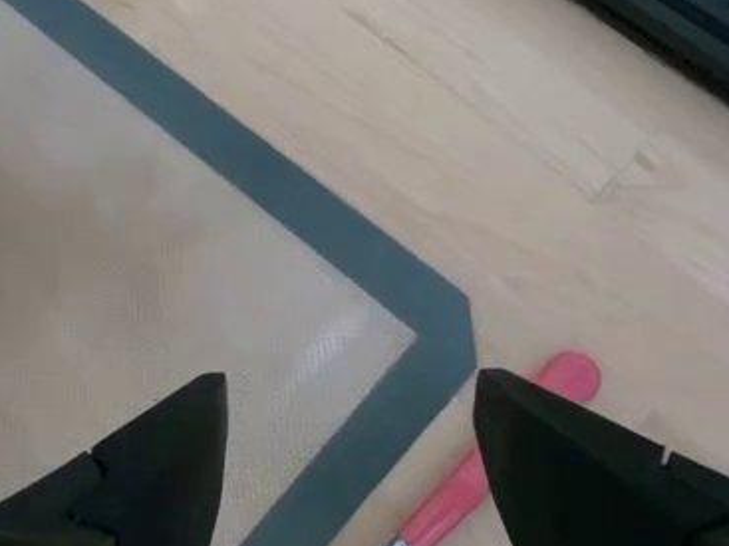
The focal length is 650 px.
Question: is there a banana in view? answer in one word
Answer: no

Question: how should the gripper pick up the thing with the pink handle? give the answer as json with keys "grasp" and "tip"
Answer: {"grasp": "close the fingers across the narrow width of the handle", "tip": "keep the fingertips from pushing hard into the table"}

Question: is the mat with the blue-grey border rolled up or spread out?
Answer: the part of the mat in view is spread out flat on the surface.

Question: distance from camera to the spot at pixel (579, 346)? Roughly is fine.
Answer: Estimated at 0.26 m.

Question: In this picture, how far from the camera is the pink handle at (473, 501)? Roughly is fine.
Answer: It's 0.24 m away.

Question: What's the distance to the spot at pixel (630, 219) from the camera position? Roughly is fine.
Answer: About 0.27 m.

